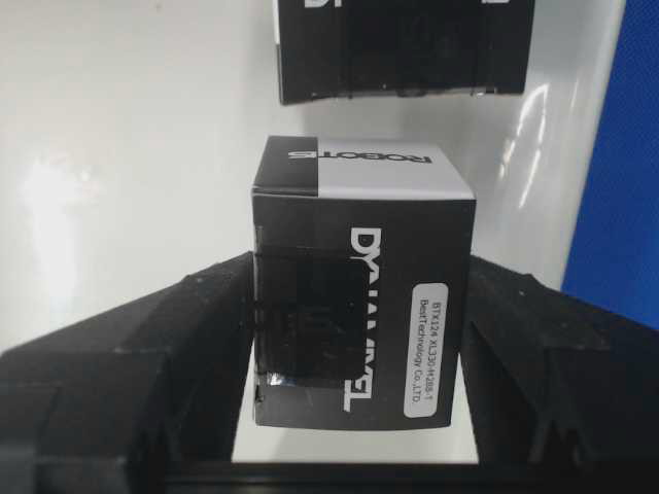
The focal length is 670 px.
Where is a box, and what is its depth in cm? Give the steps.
Location: (365, 221)
Endpoints: (255, 280), (465, 290)
Size in pixels = √((465 − 255)² + (290 − 280)²) = 210 px
True size ≈ 4.4 cm
Distance from the camera = focal length × true size / size in pixels = 670 × 4.4 / 210 = 14.0 cm
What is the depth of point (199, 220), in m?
0.22
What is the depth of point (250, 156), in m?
0.21
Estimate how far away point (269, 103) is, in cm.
20.7
